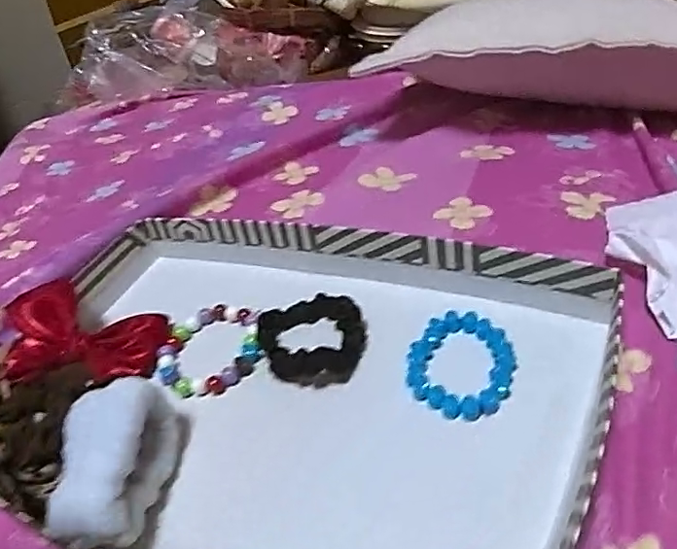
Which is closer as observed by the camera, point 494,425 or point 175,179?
point 494,425

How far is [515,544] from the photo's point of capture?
0.21m

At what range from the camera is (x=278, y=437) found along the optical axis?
10.87 inches

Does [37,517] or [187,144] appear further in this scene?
[187,144]

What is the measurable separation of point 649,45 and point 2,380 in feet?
1.71

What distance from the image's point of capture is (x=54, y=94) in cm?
153.3

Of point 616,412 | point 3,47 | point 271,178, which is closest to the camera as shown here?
point 616,412

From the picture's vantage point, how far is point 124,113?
824mm

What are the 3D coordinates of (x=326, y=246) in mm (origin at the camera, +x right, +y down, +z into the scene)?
(-7, -17, 362)

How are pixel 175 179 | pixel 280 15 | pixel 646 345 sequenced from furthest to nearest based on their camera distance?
1. pixel 280 15
2. pixel 175 179
3. pixel 646 345

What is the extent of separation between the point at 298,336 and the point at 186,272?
0.12 metres

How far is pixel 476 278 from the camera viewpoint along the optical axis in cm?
32.4

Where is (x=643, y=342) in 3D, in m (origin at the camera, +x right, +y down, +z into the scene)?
(0.161, 0.029, 0.285)

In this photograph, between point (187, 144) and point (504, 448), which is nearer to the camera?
point (504, 448)

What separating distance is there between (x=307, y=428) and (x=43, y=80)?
5.308ft

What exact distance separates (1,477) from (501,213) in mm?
353

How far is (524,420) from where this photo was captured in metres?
0.26

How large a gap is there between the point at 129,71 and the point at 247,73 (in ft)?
0.61

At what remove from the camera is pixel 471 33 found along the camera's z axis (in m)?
0.47

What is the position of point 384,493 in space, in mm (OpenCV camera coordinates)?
(20, 92, 240)

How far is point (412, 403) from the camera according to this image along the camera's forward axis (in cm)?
27.9

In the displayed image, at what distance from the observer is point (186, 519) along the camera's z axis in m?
0.25

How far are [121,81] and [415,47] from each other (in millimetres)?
571
